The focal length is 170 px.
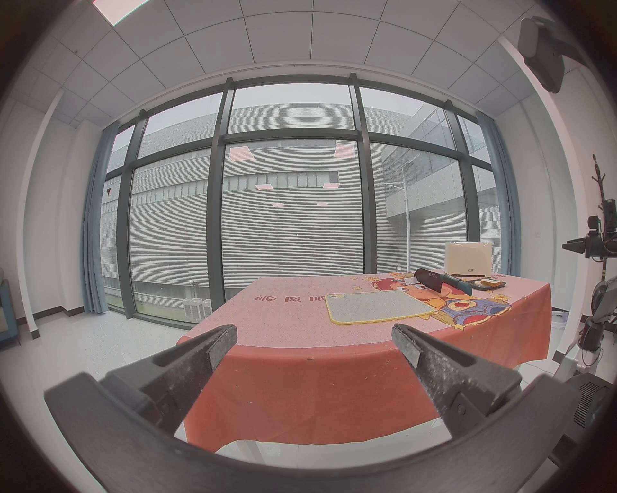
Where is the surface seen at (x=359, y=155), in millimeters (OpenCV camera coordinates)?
(524, -916, 1554)

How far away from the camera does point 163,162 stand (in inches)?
59.18

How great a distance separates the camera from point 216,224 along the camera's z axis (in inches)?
58.81

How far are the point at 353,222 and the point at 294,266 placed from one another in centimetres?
71.4

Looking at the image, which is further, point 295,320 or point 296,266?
point 296,266

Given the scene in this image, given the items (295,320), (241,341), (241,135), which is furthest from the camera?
(241,135)

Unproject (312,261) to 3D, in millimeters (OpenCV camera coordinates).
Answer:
(46, 152, 1615)

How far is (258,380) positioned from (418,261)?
1888mm

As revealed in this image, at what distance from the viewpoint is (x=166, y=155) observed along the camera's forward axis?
1435 millimetres

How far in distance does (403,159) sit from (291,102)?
1.404 metres

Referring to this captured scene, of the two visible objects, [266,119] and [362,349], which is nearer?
[362,349]

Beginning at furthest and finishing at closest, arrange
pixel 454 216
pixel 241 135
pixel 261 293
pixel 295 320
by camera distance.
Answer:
pixel 454 216 > pixel 241 135 > pixel 261 293 > pixel 295 320

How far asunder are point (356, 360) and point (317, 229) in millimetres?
1425

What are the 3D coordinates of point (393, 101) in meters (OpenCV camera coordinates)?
(1.049, -1.777, 1.535)

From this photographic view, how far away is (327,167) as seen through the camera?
158.8 cm

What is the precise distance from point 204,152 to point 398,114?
2284mm

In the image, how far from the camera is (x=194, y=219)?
155.2cm

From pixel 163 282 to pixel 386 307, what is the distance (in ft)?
7.366

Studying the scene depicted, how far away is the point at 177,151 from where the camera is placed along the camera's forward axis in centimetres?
143.6

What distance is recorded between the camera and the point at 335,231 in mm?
1612

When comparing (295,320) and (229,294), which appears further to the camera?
(229,294)

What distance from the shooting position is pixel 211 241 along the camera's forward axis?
144.0 centimetres

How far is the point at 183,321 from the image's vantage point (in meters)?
1.602
